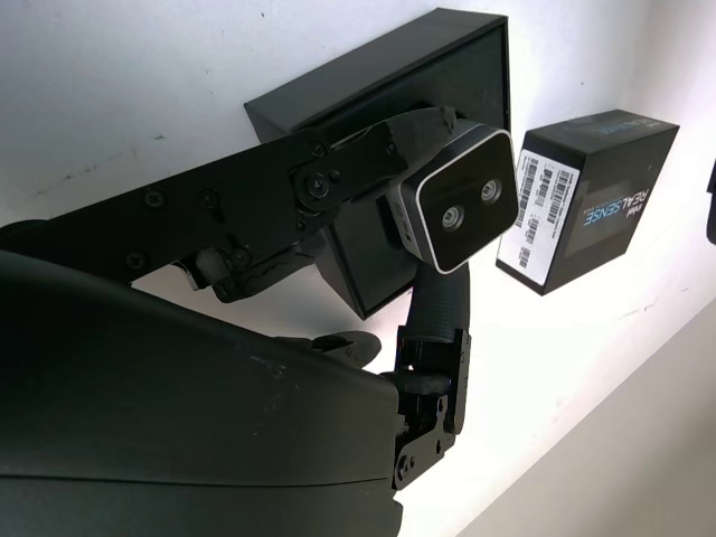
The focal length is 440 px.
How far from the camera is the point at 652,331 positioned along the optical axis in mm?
608

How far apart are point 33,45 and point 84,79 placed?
12 mm

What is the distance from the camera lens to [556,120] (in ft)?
0.787

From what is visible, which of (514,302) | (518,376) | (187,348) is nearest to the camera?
(187,348)

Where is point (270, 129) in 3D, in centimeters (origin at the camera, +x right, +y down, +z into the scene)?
(-3.0, -4.3, 13.5)

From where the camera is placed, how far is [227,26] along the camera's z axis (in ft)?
0.435

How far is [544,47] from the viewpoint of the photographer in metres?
0.207

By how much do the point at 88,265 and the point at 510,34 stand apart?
0.638ft

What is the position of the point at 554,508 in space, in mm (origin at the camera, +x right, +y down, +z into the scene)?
(283, 363, 661)

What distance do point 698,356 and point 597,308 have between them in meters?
0.453

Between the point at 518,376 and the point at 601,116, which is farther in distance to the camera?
the point at 518,376

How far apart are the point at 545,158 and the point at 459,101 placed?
0.100 meters

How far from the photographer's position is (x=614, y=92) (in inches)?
10.13

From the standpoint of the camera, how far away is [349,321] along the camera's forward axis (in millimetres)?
238

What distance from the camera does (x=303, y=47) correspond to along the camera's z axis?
0.148 meters

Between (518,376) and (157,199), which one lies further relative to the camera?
(518,376)

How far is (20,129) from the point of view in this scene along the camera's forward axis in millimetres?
119

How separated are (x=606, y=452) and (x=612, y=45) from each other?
654mm

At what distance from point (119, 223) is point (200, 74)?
85mm

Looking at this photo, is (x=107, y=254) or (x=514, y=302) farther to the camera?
(x=514, y=302)

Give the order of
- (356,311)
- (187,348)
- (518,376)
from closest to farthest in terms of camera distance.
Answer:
(187,348), (356,311), (518,376)

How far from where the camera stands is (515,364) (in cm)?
39.4

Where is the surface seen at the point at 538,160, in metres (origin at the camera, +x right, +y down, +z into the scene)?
(0.089, -0.057, 0.228)
